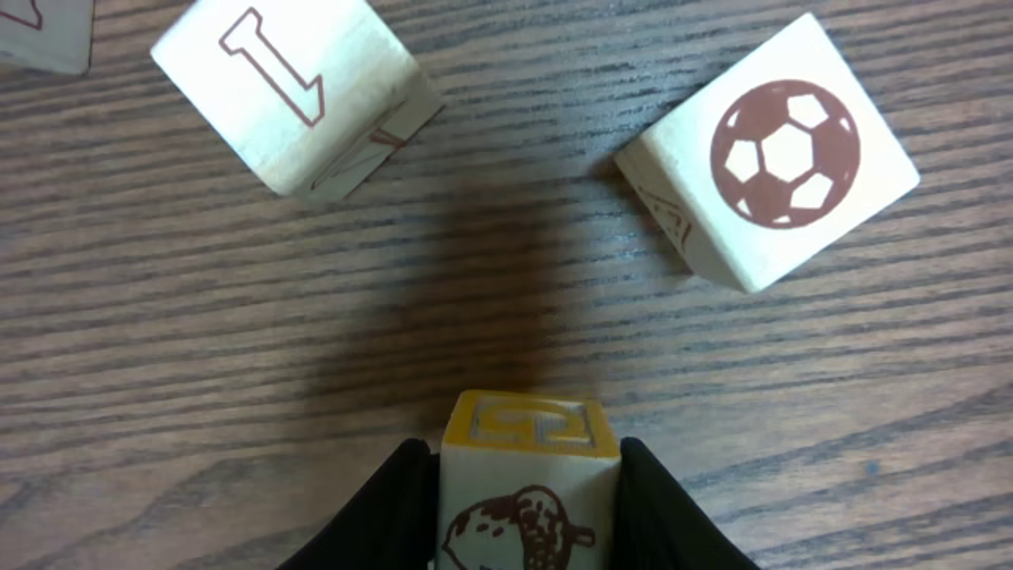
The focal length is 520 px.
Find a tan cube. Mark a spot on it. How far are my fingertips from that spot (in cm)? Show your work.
Where the fingertips would meet: pixel (503, 468), depth: about 9.5 cm
Tan cube: pixel (771, 163), depth: about 7.5 cm
Forward = object depth - fingertip depth = 7.5 - 9.5 = -2.0 cm
Right of the fingertips: about 4.0 cm
Down from the fingertips: about -5.2 cm
Distance = sqrt(forward^2 + right^2 + down^2) = sqrt((-2.0)^2 + 4.0^2 + (-5.2)^2) = 6.9 cm
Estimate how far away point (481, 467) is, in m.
0.08
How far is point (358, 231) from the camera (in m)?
0.11
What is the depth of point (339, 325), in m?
0.11
